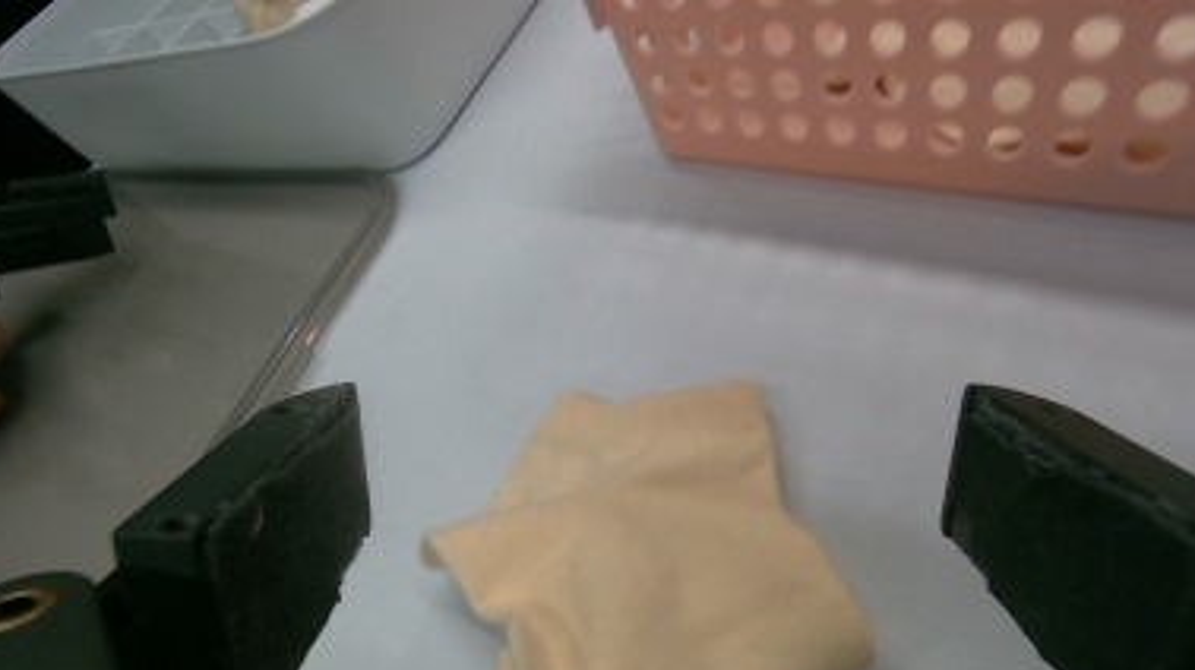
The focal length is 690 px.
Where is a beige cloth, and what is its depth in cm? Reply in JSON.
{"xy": [652, 583], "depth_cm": 16.3}
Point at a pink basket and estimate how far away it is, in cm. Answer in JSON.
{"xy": [1063, 102], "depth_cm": 16.5}
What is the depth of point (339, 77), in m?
0.284
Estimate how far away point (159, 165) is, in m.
0.402
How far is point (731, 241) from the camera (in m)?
0.229
